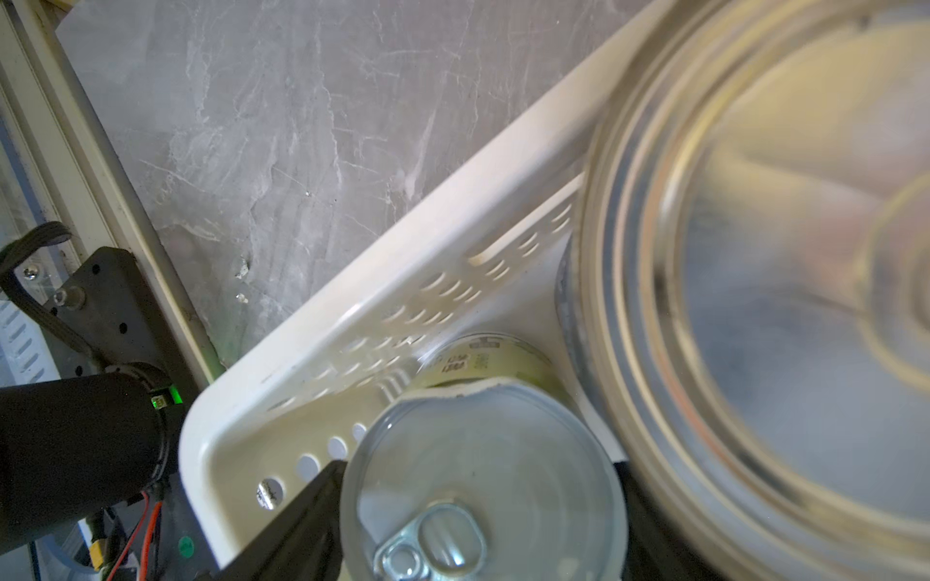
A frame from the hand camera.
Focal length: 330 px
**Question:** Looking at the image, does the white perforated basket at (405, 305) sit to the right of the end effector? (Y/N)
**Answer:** N

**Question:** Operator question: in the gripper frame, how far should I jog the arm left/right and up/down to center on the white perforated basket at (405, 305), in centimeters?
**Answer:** 2.1 cm to the left, 4.2 cm up.

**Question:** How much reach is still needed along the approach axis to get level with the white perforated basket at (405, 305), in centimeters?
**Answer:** Approx. 2.1 cm.

